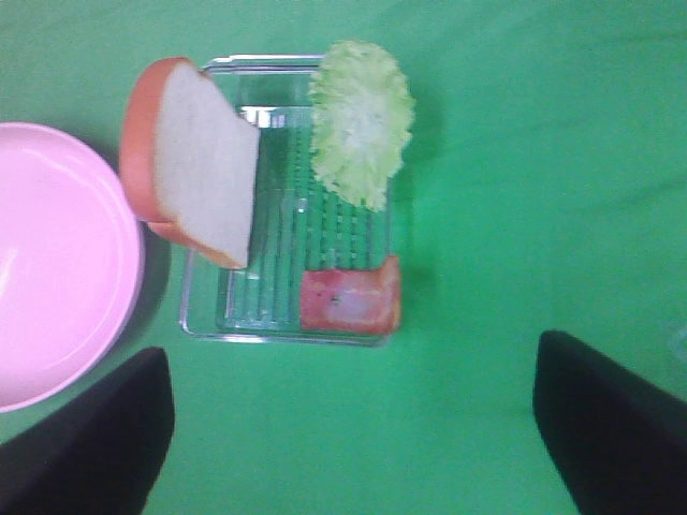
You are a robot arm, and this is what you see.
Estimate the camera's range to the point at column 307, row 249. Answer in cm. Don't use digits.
thirty-nine centimetres
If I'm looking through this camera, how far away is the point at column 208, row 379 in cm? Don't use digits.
thirty-seven centimetres
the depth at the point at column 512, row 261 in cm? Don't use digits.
thirty-seven centimetres
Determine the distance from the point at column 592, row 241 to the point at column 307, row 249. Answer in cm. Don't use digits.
twenty centimetres
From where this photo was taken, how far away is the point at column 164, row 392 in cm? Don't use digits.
twelve centimetres
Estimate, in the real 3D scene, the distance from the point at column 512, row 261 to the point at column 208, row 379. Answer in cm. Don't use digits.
twenty-three centimetres
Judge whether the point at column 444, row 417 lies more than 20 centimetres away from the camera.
yep
